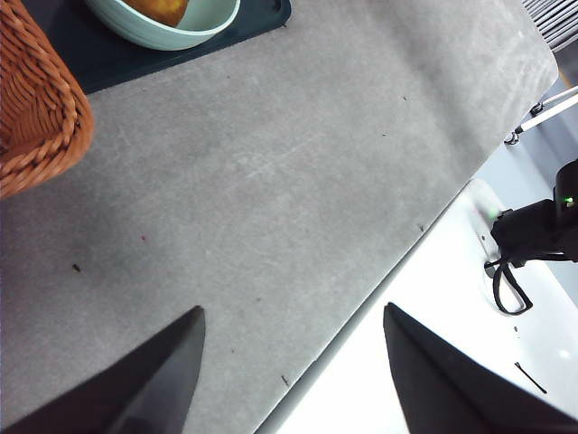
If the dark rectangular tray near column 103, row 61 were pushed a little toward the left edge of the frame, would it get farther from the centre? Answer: yes
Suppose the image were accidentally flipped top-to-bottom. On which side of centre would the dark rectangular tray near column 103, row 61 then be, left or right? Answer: left
